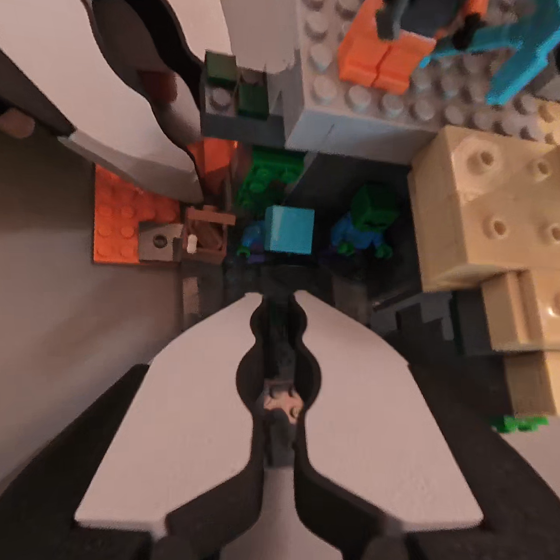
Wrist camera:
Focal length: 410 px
Question: How much distance separates the camera from the point at <260, 288> in inches? A rough figure will do. Write numbers in words.
Answer: Seven inches

Question: What distance separates the dark baseplate seen at <378, 275> from the camera in inches? A rough figure will do. Write numbers in words.
Answer: Six inches

Question: Where along the depth axis is the tan blocks seen at <500, 226>, counting from the camera in inches? A rough figure will do. Write numbers in words.
Answer: Four inches

Question: I want the one farther from the camera, the point at <478, 239> or the point at <386, 222>.
Answer: The point at <386, 222>

Question: How far from the camera would you say the point at <433, 430> is in inches? A rough figure will do. Write numbers in words.
Answer: Three inches

Question: Need to know if the point at <548, 462> is further from the camera than the point at <378, 31>. Write 1 for yes and 0 for no.
Answer: 1

